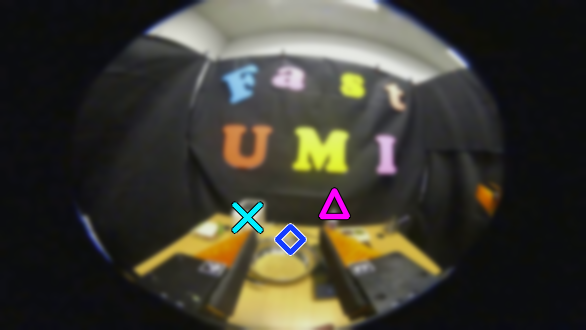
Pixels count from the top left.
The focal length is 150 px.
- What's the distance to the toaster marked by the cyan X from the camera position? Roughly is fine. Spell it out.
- Fifty-five centimetres.
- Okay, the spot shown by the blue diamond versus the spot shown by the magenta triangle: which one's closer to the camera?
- The spot shown by the blue diamond.
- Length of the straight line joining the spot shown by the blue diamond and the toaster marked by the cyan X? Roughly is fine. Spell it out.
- Twenty centimetres.
